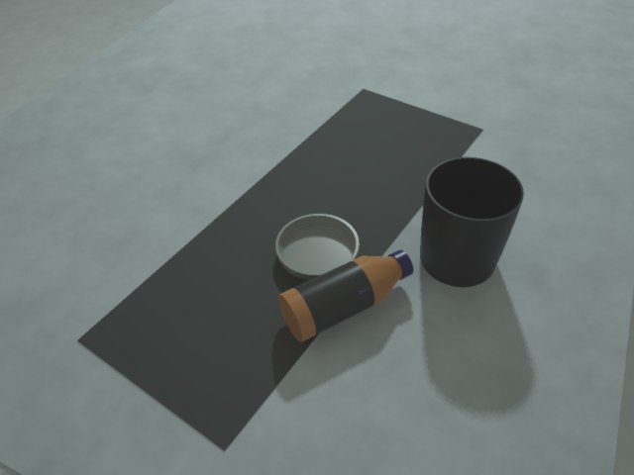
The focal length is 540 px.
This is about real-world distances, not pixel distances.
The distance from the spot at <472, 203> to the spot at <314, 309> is 22.9 centimetres.
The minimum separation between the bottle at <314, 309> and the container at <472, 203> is 2.5 centimetres.
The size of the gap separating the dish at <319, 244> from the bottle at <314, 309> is 0.6 centimetres.
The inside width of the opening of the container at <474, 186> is 9.1 centimetres.
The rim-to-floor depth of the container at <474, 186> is 10.4 centimetres.
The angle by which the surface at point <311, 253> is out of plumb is 90°.
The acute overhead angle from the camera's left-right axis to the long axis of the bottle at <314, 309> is 30°.
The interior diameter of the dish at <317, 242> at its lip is 8.9 centimetres.
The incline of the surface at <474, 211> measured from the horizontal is 86°.
